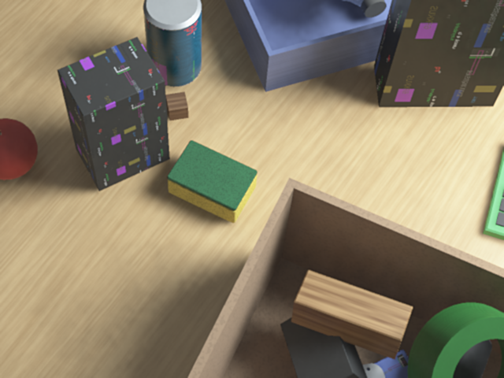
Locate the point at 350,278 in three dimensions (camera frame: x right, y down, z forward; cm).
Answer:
(10.6, 9.7, 101.4)

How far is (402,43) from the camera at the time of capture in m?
1.04

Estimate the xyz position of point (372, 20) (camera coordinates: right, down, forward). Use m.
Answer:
(0.157, -0.219, 1.210)

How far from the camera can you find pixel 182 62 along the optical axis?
1104 millimetres

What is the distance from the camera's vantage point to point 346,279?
102.0 centimetres

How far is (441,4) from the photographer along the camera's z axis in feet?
3.21

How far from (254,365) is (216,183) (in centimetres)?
20.7

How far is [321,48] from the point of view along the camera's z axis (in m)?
1.11

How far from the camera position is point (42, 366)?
3.216 feet

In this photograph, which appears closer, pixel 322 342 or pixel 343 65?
pixel 322 342

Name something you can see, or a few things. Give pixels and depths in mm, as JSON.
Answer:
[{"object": "sponge", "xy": [212, 181], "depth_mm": 1049}, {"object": "block", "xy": [177, 105], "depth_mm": 1112}]

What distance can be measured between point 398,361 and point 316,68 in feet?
1.26

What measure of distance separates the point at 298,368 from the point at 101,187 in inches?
12.58

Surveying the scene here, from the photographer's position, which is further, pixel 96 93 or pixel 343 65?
pixel 343 65

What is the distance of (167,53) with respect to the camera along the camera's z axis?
1.08 m

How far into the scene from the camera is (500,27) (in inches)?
39.99

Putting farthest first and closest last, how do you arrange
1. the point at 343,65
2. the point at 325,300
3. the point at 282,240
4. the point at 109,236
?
the point at 343,65 → the point at 109,236 → the point at 282,240 → the point at 325,300

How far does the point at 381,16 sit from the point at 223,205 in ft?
1.18
